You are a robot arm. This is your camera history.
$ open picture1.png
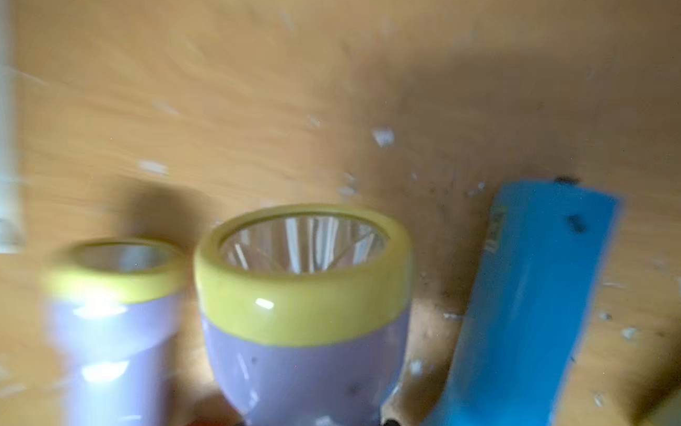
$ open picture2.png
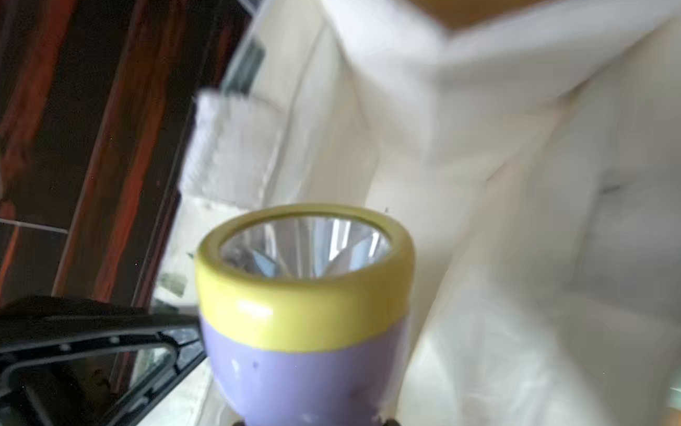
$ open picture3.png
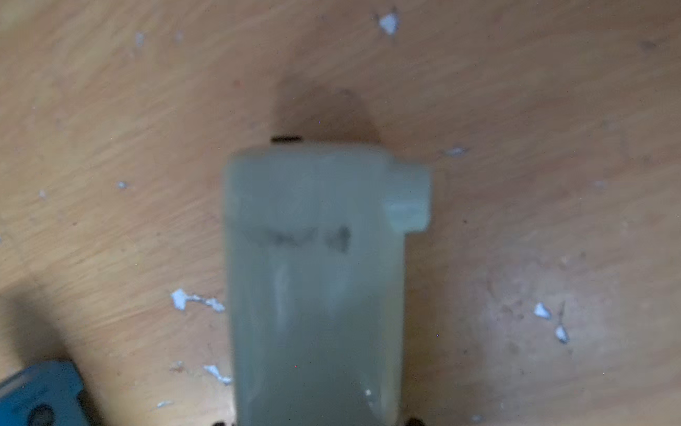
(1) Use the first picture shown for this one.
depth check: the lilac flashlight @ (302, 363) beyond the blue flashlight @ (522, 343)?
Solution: No
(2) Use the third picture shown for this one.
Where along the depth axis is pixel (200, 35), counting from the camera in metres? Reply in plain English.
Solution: 0.084 meters, roughly.
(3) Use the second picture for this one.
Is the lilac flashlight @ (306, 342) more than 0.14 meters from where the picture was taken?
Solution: No
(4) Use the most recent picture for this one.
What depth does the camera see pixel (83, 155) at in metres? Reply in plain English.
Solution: Close to 0.092 meters.
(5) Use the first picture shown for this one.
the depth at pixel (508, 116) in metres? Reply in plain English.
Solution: I'd say 0.142 meters.
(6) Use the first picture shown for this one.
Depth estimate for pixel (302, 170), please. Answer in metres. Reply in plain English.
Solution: 0.149 meters, roughly.
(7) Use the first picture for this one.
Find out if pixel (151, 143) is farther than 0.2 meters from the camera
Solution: No
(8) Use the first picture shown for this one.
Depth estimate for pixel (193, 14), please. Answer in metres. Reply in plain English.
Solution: Somewhere near 0.147 meters.
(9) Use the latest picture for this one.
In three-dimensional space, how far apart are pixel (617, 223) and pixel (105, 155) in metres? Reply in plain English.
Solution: Roughly 0.127 meters.
